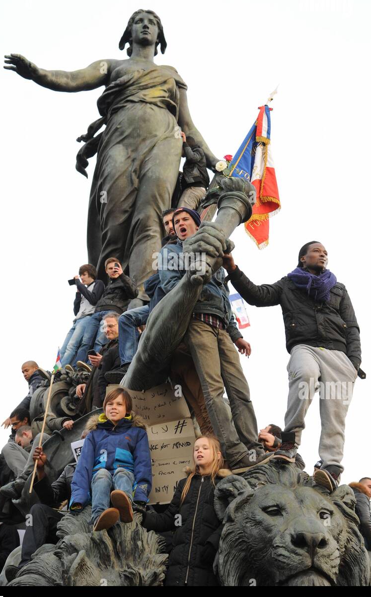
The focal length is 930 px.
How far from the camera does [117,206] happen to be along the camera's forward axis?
43.7 ft

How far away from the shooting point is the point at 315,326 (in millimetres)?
8638

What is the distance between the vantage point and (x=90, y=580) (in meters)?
6.58

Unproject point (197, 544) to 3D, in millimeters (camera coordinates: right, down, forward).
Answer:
(85, 1762, 6722)

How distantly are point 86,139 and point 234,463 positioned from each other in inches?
312

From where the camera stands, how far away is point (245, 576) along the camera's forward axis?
21.4 feet

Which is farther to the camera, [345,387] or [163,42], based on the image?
[163,42]

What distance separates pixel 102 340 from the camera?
12033mm

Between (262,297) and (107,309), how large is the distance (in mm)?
3663

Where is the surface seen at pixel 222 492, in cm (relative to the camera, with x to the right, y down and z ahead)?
(27, 143, 690)

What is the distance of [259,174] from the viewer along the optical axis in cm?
1193

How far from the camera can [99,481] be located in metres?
7.15

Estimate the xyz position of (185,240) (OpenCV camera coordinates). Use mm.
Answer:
(4, -502, 8135)

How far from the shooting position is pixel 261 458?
7602 mm

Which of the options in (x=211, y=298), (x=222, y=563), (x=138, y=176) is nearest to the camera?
(x=222, y=563)

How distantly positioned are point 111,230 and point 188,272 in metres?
5.79

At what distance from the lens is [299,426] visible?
26.4ft

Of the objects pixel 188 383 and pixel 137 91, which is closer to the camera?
pixel 188 383

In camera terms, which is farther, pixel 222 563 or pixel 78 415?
pixel 78 415

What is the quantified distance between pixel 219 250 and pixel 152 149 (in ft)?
19.8

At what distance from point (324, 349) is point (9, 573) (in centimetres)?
336

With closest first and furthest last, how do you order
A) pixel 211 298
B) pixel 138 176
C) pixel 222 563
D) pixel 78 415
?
pixel 222 563 → pixel 211 298 → pixel 78 415 → pixel 138 176

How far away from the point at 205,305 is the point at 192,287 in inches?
19.5
